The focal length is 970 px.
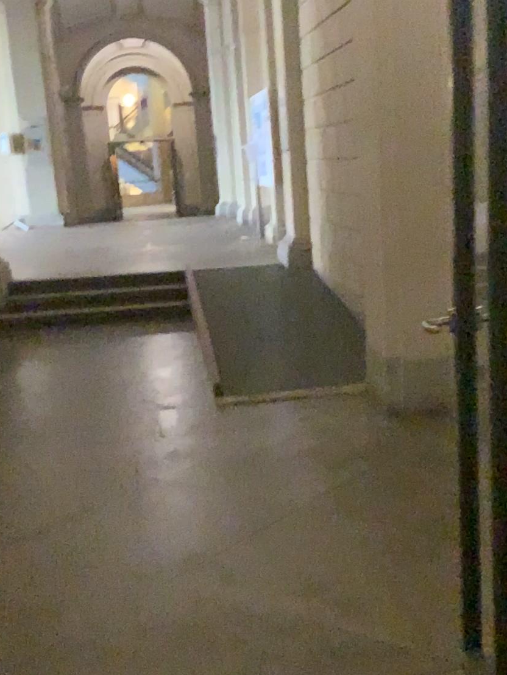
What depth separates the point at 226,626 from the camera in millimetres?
3121

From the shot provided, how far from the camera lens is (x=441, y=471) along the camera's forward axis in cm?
449

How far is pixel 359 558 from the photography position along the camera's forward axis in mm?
3599

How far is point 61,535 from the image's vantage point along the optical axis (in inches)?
157

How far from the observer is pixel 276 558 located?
3648 mm

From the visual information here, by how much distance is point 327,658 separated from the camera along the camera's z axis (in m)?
2.87

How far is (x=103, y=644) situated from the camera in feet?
10.0
